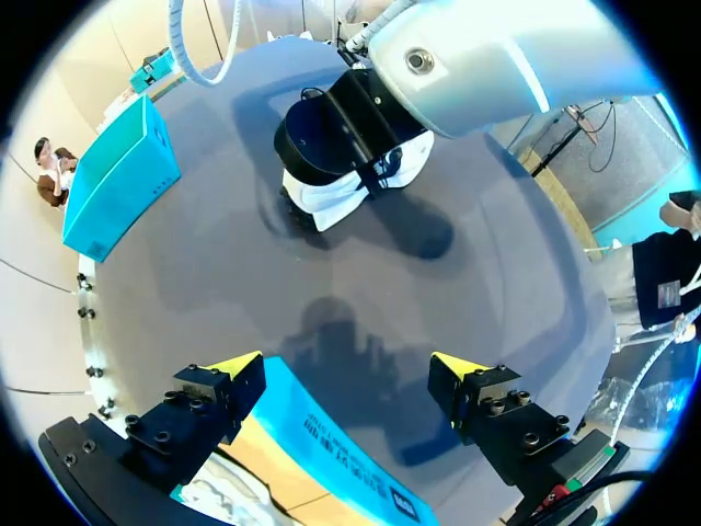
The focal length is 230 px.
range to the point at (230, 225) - 33 centimeters.
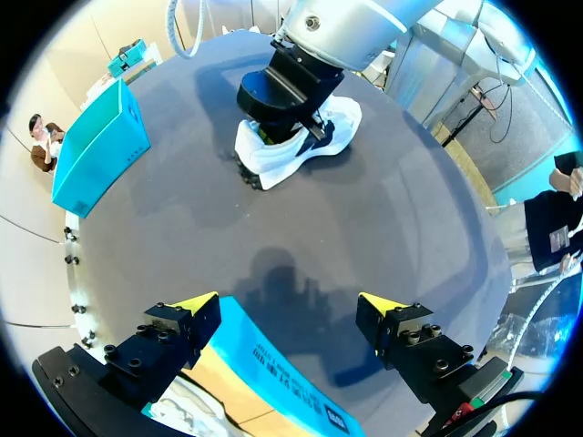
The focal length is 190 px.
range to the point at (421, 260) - 31 centimeters.
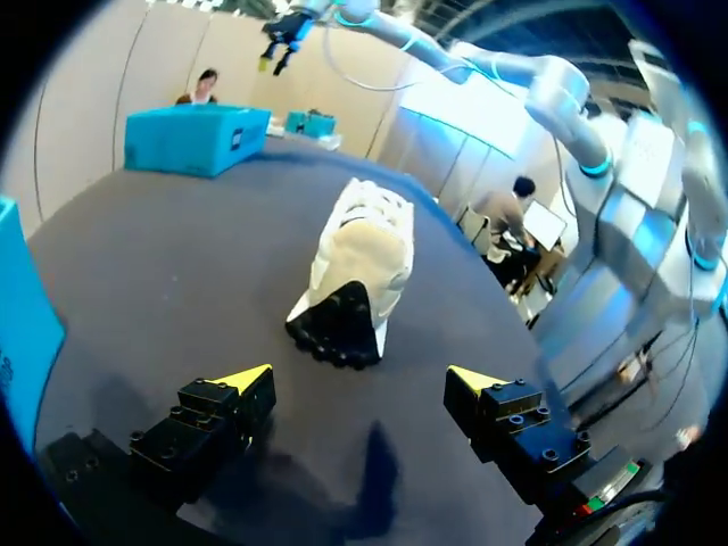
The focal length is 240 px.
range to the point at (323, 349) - 19 centimeters.
